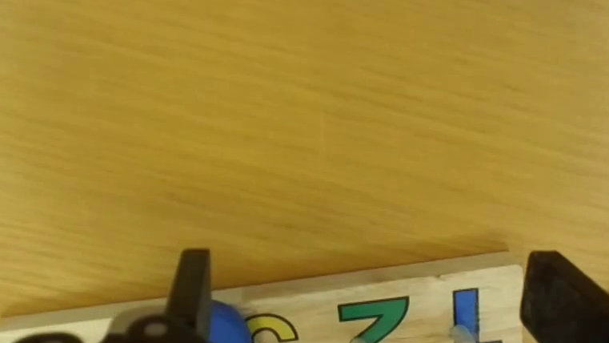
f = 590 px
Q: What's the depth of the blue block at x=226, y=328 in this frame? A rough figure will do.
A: 0.22 metres
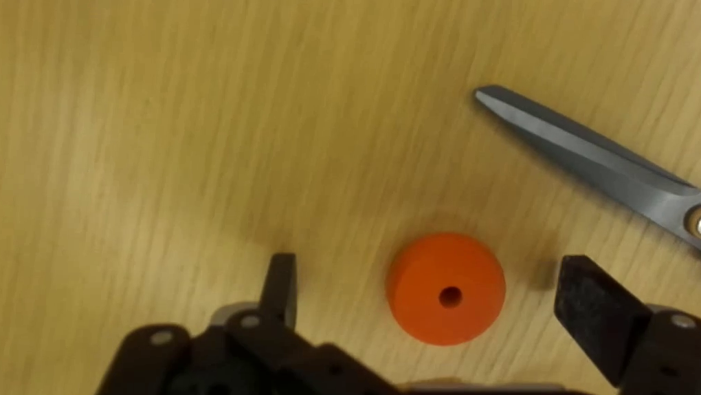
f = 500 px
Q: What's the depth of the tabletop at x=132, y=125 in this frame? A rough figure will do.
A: 0.14 metres
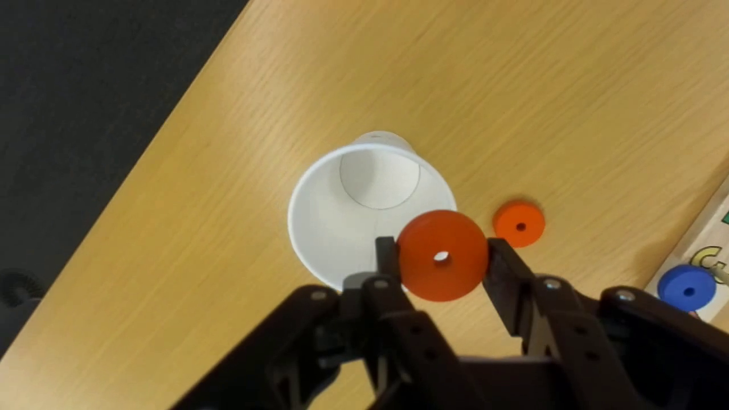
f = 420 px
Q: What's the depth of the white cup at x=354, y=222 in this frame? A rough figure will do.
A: 0.30 metres
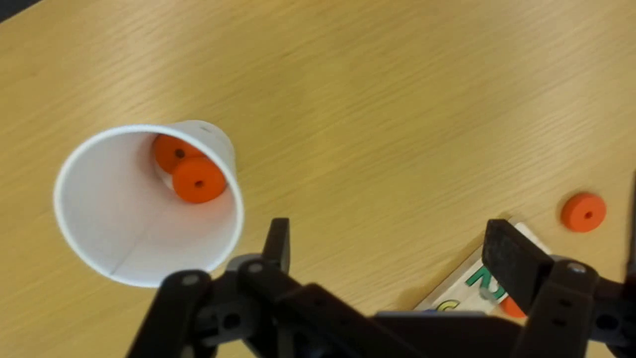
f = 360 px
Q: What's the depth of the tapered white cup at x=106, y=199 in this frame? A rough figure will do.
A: 0.21 metres
